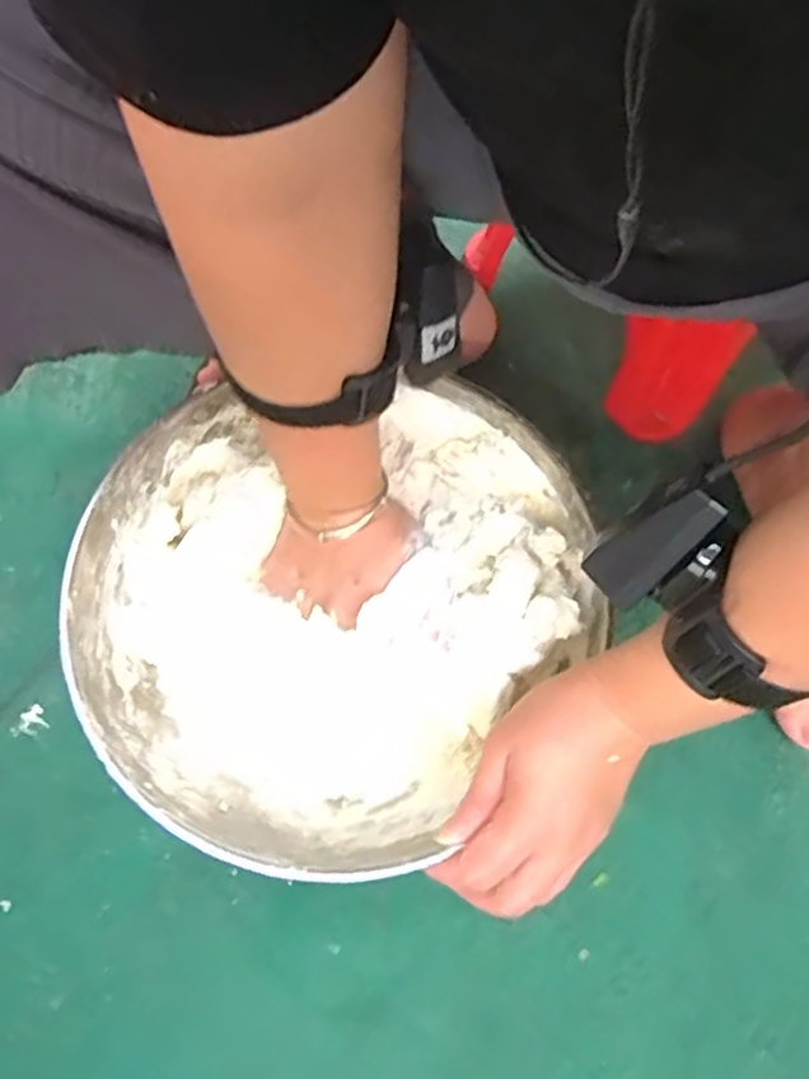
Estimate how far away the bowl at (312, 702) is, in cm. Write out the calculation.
Edges: (59, 628), (611, 628)
Actual size ≈ 34.0 cm
Size in pixels = 611 - 59 = 552 px
Focal length ≈ 780 px
Depth = focal length × actual size / size in pixels = 780 × 34.0 / 552 = 48.0 cm
